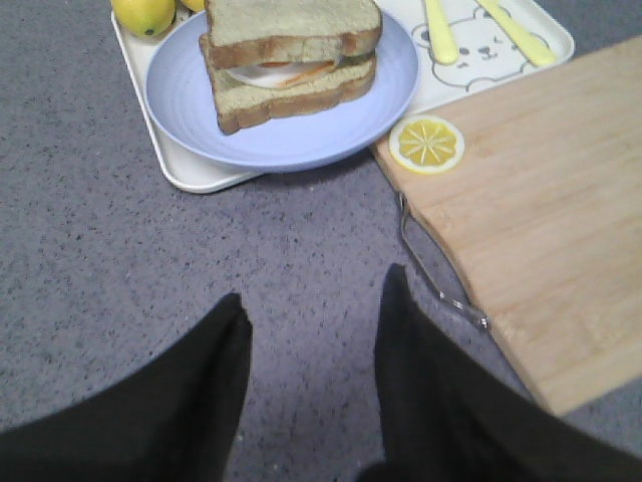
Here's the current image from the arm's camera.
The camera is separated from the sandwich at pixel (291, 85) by 393 millimetres.
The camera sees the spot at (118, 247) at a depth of 358 millimetres.
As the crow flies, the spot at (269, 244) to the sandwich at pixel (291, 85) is 131 millimetres.
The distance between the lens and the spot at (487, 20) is 479 millimetres.
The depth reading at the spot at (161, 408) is 72 millimetres.
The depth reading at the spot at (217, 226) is 366 millimetres.
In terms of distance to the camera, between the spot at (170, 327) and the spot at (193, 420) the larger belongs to the spot at (170, 327).
